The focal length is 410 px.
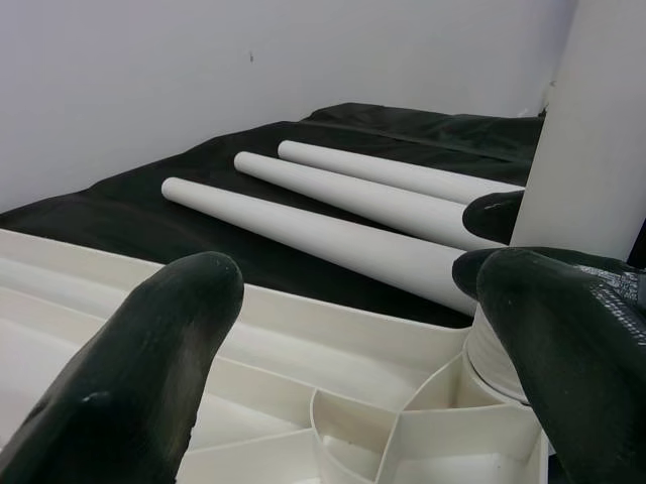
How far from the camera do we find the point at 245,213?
0.41 meters

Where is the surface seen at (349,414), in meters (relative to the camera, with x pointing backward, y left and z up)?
(-0.190, -0.009, -0.082)

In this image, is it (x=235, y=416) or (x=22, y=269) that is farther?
(x=22, y=269)

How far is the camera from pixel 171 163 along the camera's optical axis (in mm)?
578

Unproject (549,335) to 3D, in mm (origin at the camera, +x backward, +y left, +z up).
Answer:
(-74, -40, -17)

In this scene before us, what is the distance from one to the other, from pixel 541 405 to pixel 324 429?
14.0 centimetres

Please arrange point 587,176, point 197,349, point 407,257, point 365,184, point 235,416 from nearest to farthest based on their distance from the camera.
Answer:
1. point 197,349
2. point 587,176
3. point 235,416
4. point 407,257
5. point 365,184

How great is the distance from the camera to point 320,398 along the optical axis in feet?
0.63

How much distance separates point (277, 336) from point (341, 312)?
0.178 feet

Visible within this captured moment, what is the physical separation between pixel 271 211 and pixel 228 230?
0.07m

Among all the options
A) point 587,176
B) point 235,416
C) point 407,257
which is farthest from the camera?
point 407,257

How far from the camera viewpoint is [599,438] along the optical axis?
0.209 ft

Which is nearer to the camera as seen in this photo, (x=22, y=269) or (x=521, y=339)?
(x=521, y=339)

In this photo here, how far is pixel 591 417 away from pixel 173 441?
6.8cm

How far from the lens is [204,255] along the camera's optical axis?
0.317ft

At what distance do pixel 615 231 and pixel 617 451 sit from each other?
99 millimetres

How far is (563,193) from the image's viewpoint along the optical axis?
138 mm

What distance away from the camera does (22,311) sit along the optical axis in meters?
0.29

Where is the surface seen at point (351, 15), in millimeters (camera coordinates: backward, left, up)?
(-786, -42, 426)

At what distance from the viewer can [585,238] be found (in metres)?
0.14

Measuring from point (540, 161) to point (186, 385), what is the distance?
0.13 m

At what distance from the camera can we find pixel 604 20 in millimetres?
117

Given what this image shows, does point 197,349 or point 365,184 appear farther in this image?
point 365,184
